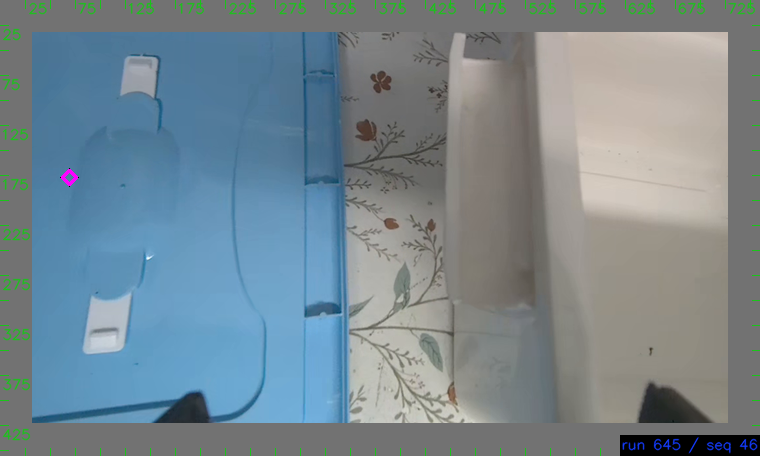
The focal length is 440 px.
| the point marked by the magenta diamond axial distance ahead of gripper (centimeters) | 16 |
